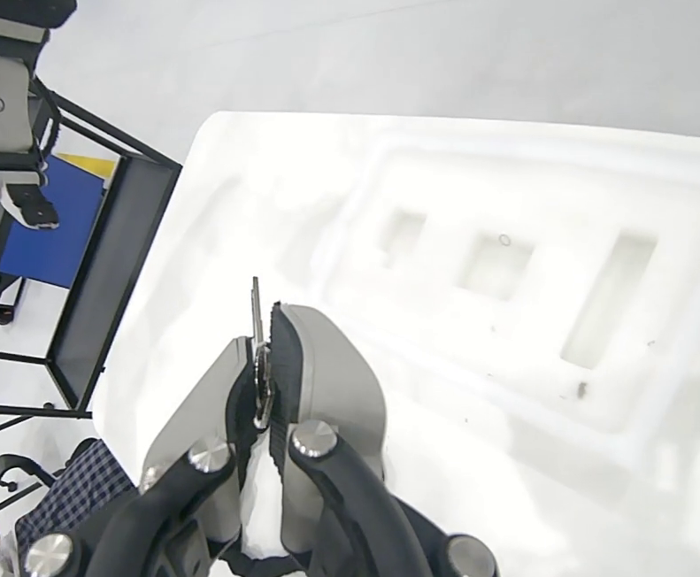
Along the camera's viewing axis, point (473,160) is 16.1 inches out.
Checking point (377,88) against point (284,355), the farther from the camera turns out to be point (377,88).
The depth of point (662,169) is 13.0 inches.
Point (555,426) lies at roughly 12.3 inches from the camera.
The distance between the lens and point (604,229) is 13.4 inches.
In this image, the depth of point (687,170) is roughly 12.7 inches.
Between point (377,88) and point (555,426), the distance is 51.9 inches.
